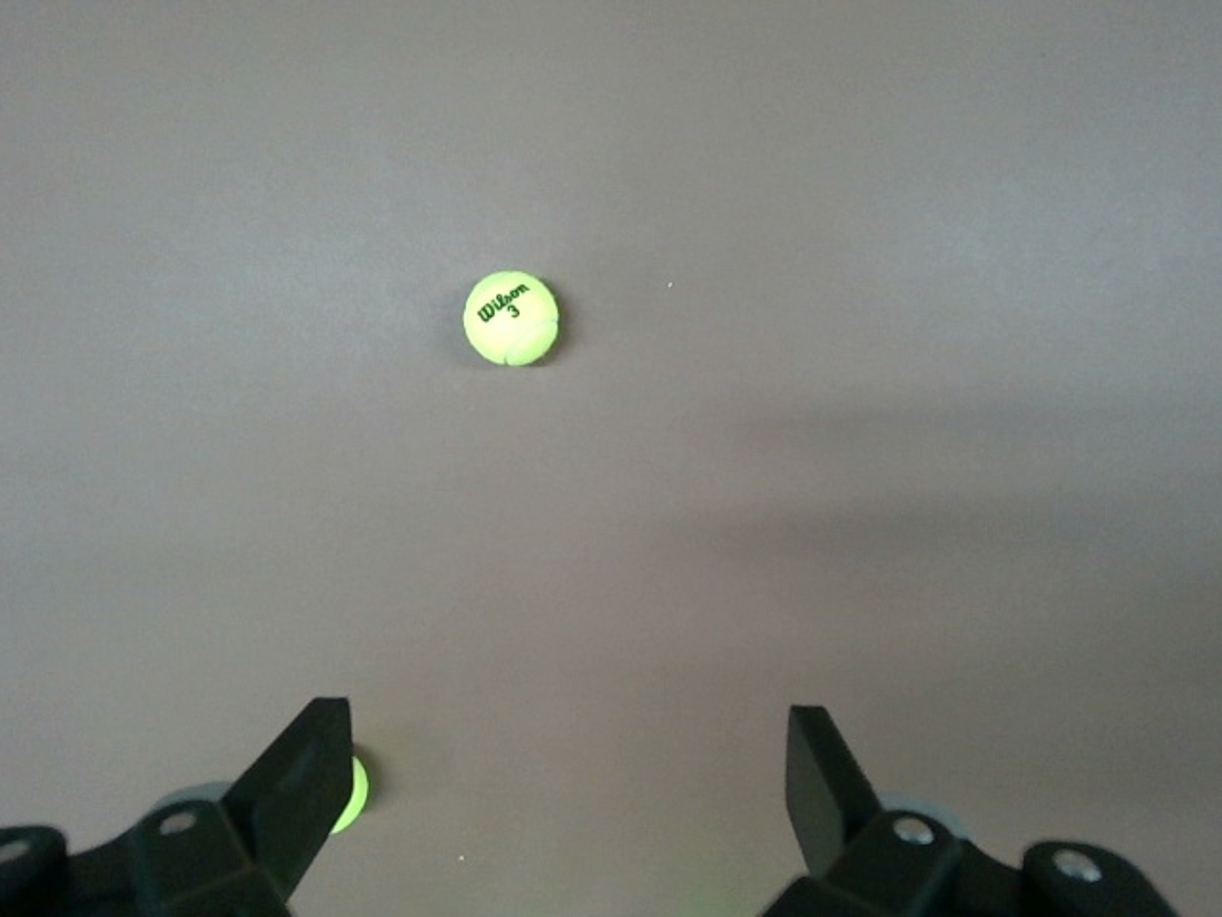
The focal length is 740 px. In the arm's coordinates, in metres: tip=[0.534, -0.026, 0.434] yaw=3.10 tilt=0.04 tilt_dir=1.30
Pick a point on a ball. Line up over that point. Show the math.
Ball: pixel (510, 316)
Spot straight below the gripper: (610, 474)
Offset right in the picture ~ -0.066 m
Offset up in the picture ~ 0.121 m
Picture right, in the arm's axes = (cos(yaw), sin(yaw)) = (cos(3.10), sin(3.10)) = (-0.999, 0.042)
Picture up, in the arm's axes = (-sin(yaw), cos(yaw)) = (-0.042, -0.999)
Move = offset right * picture right + offset up * picture up = -0.066 * (-0.999, 0.042) + 0.121 * (-0.042, -0.999) = (0.061, -0.124) m
Goal = tip + move = (0.534, -0.026) + (0.061, -0.124) = (0.595, -0.150) m
Distance to move = sqrt(0.061**2 + (-0.124)**2) = 0.138 m
Already lined up (within 0.02 m)? 0.138 >= 0.02, so no
